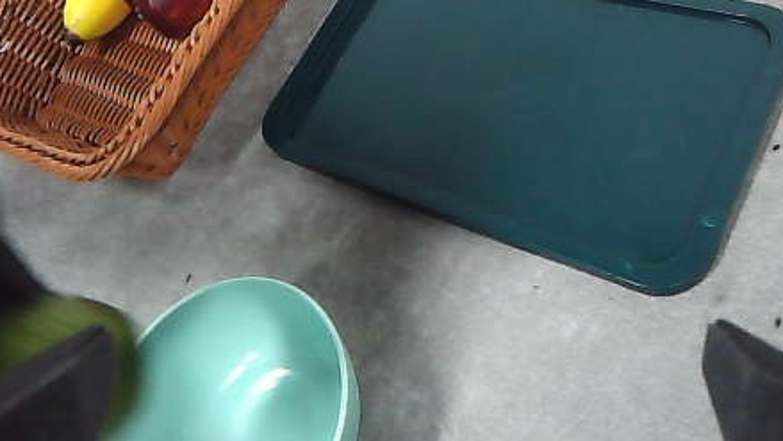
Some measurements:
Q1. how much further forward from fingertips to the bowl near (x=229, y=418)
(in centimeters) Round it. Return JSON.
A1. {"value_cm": 21}

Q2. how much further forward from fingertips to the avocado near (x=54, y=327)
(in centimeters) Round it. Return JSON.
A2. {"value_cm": 12}

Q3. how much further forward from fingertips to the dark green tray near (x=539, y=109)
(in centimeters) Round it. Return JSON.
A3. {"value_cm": 30}

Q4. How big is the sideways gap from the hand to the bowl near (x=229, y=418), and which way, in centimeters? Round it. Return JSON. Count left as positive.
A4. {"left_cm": 9}

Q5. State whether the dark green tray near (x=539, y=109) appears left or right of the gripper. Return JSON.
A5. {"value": "right"}

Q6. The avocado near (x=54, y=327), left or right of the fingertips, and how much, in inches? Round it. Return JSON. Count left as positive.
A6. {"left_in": 5}

